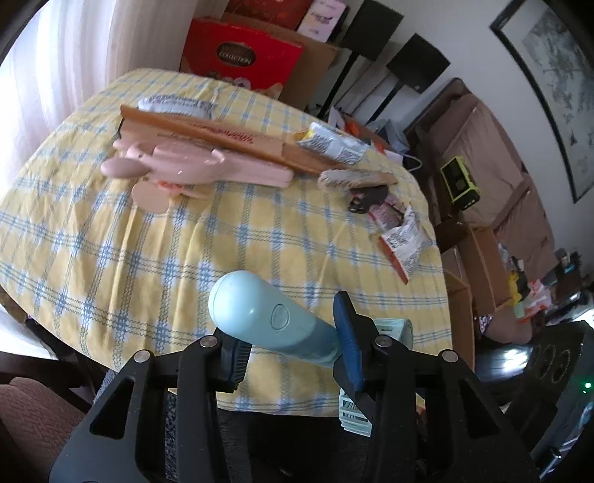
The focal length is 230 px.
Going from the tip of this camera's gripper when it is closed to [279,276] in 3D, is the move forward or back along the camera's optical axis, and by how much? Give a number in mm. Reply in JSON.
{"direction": "forward", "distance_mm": 56}

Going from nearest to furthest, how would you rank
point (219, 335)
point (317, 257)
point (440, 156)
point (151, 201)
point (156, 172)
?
point (219, 335), point (156, 172), point (151, 201), point (317, 257), point (440, 156)

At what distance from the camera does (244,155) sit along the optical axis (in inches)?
8.06

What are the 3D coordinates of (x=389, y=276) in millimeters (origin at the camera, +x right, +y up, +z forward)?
(108, -43, 243)

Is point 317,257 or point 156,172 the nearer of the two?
point 156,172

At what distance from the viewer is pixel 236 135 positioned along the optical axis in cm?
20.7

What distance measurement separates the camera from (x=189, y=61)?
45.1 centimetres

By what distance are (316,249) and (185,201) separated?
5.04 inches

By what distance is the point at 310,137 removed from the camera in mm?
215

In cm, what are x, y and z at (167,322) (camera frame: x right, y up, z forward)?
(-8.6, -5.6, 13.0)

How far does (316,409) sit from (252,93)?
0.418m

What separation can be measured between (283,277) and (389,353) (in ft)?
0.413

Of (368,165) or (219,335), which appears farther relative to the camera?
(368,165)

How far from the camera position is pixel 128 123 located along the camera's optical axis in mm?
150

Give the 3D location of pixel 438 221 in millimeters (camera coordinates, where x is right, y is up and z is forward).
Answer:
(387, 48, 529)

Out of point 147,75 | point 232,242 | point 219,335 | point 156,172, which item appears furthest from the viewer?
point 147,75

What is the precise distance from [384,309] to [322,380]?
10.4 cm

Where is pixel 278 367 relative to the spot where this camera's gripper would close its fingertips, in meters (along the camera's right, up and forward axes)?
(-0.012, -0.056, 0.014)

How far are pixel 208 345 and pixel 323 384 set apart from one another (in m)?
0.117

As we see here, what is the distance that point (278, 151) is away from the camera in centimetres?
23.0

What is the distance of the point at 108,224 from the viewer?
0.451 ft

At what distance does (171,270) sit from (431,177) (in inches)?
29.91

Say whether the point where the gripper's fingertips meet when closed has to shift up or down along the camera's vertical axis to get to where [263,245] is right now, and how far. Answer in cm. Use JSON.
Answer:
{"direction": "up", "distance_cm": 2.9}

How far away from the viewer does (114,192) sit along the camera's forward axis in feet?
0.494

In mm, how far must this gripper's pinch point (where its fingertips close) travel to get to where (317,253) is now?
89

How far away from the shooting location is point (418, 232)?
257mm

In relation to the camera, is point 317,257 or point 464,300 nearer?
point 317,257
